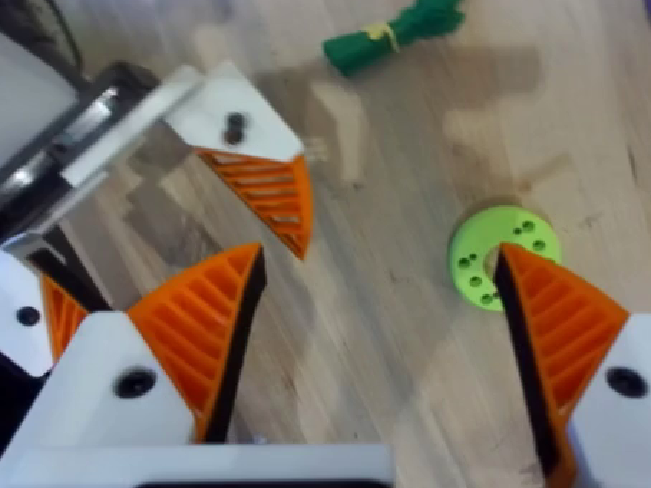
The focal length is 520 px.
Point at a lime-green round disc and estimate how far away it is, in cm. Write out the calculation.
Pixel: (499, 224)
Edges: (456, 288), (540, 218)
Span in the image = √((540 − 456)² + (288 − 218)²) = 109 px
Physical span ≈ 8.6 cm
Depth = focal length × physical span / span in the image = 520 × 8.6 / 109 = 41.0 cm
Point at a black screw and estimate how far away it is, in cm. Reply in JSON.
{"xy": [136, 381], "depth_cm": 12.0}
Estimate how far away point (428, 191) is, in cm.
42.2
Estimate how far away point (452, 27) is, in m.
0.372
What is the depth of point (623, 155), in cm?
41.2
